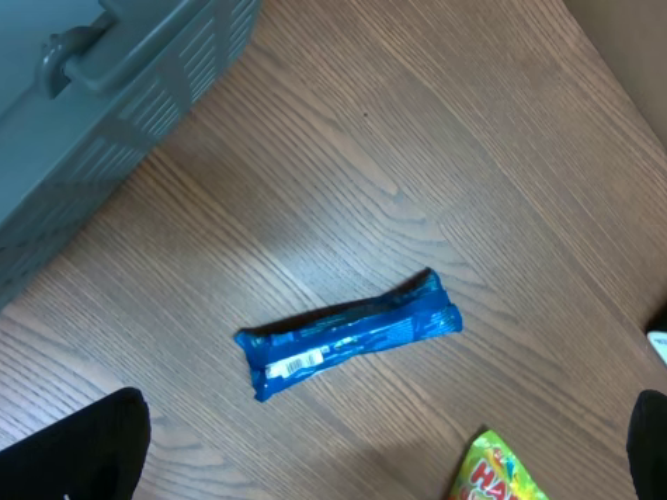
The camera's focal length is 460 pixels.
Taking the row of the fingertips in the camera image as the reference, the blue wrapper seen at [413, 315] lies above it.
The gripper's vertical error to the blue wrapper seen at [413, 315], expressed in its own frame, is 153 mm down.
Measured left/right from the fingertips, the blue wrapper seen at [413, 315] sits 27 mm to the right.
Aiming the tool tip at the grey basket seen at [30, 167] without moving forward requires 126 mm to the left and 29 mm up.
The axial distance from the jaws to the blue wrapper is 266 mm.
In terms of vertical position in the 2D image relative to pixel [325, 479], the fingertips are further up.
